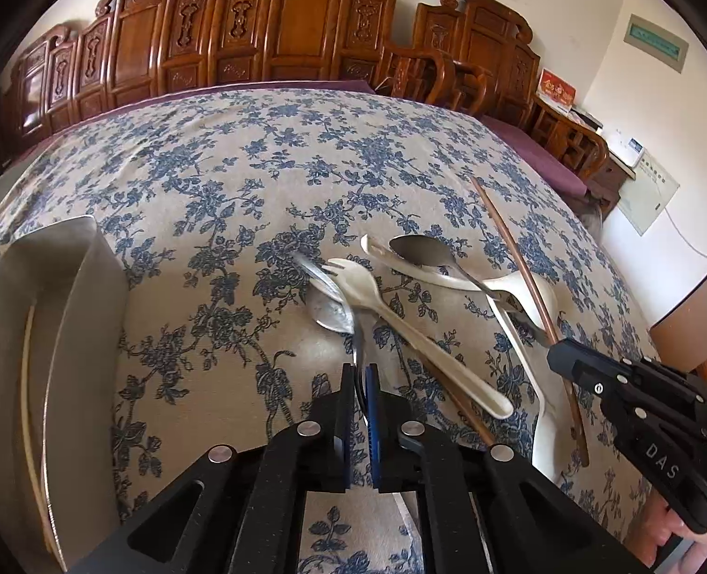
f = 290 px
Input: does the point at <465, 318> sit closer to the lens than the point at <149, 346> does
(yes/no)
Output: no
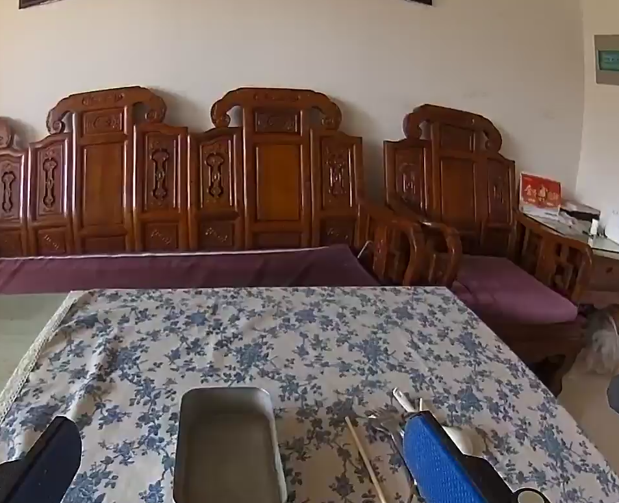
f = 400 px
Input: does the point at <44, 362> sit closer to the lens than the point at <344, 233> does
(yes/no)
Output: yes
